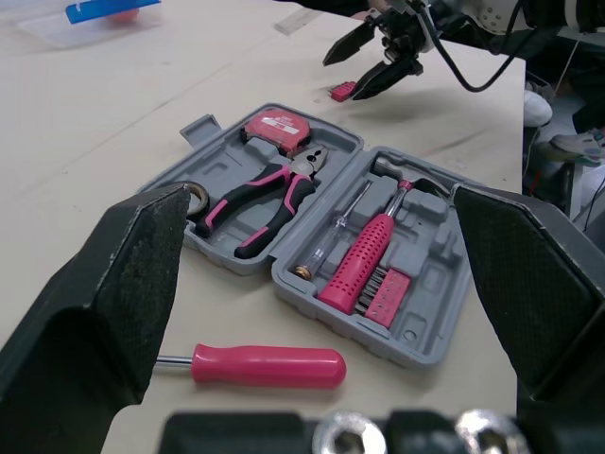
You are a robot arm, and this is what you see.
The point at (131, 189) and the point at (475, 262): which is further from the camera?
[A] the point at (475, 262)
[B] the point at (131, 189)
B
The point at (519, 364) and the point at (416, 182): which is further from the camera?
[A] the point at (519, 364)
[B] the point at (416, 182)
B
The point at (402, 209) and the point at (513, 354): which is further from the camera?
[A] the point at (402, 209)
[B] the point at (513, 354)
A
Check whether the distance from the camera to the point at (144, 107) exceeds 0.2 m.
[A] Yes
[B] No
A
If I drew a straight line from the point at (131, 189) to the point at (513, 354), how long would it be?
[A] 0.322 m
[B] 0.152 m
A
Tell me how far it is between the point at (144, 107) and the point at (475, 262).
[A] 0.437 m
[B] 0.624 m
A
